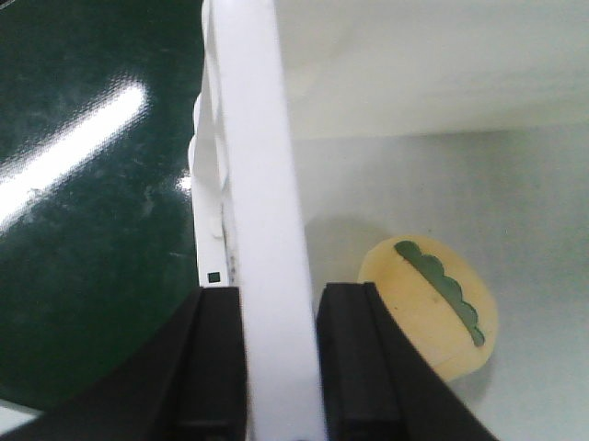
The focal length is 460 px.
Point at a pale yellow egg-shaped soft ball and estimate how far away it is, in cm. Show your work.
Location: (436, 330)
Edge pixels: (386, 240), (487, 359)
Apparent span = sqrt((487 - 386)**2 + (359 - 240)**2) = 156 px
True span ~ 9.1 cm
Distance = focal length * true span / apparent span = 460 * 9.1 / 156 = 26.8 cm
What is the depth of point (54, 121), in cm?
39.8
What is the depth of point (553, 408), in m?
0.331
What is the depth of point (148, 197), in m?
0.394
